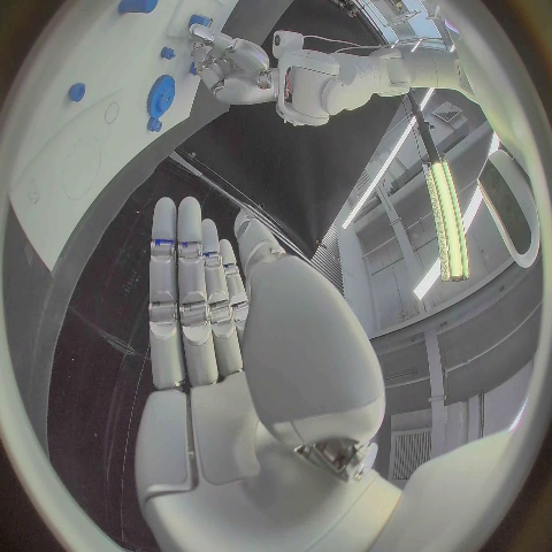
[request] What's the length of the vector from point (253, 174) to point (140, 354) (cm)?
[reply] 113.0 centimeters
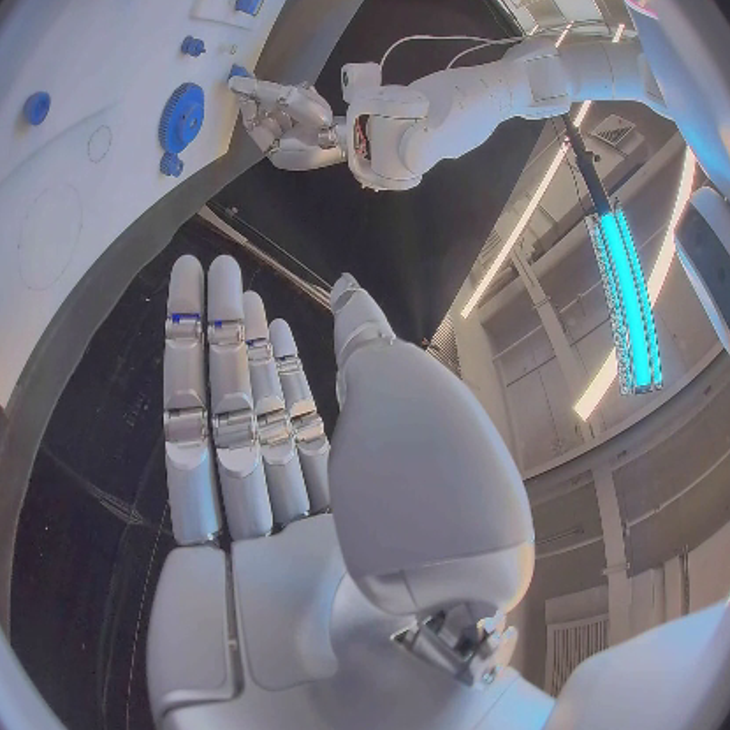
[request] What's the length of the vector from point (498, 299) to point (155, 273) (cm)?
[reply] 338.4 centimeters
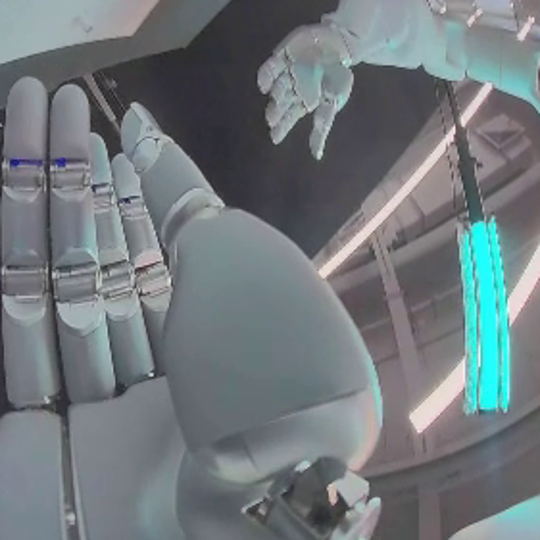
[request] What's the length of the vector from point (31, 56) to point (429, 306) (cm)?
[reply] 322.5 centimeters
